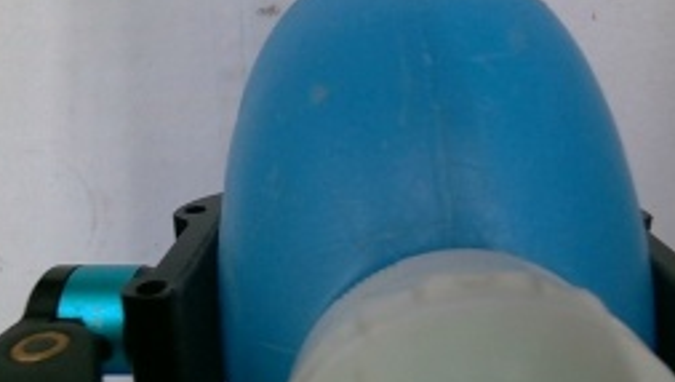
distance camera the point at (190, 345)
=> 81 mm
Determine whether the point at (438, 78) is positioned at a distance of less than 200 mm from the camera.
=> Yes
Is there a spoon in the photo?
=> No, there isn't.
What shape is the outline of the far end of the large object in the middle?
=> Rounded, like a dome
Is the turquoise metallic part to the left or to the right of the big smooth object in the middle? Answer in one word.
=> Left
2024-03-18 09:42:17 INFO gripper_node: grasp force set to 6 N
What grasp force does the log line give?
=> 6 N
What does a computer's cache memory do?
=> It keeps recently or often used data close at hand so the processor can get it faster.
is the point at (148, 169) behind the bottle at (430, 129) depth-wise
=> Yes
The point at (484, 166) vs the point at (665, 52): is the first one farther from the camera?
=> No
